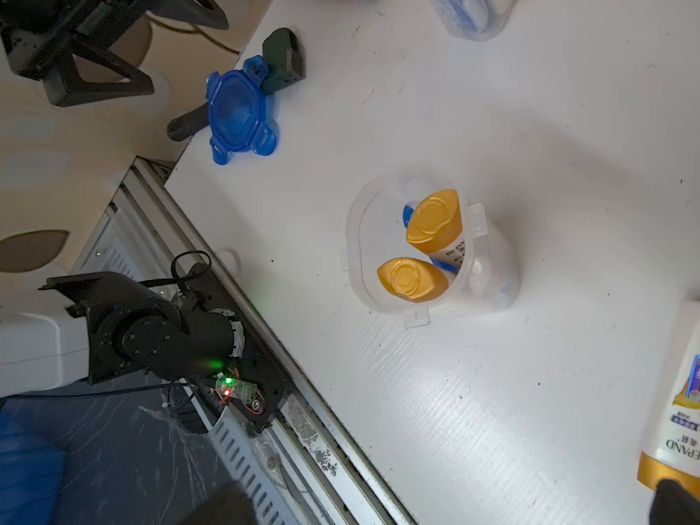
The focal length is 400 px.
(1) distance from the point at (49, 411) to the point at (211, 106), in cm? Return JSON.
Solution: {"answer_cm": 46.0}
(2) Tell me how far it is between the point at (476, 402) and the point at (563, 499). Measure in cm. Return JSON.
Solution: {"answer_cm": 9.0}
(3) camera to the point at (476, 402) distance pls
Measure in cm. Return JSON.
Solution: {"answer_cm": 30.8}
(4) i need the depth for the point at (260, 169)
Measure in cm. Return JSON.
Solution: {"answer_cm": 49.7}
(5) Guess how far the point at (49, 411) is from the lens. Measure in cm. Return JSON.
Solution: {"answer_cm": 66.2}
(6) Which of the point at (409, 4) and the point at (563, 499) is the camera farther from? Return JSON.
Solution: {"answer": "point at (409, 4)"}
